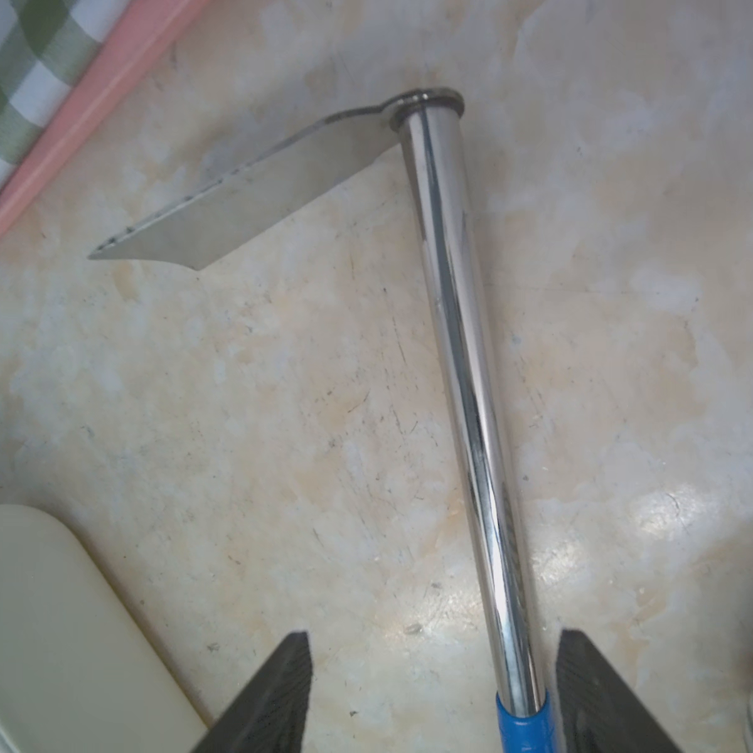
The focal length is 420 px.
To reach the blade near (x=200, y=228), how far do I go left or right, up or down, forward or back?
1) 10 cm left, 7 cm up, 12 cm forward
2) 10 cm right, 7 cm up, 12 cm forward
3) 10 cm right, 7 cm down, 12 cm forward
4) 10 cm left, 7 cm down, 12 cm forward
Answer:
1) 10 cm left, 7 cm up, 12 cm forward
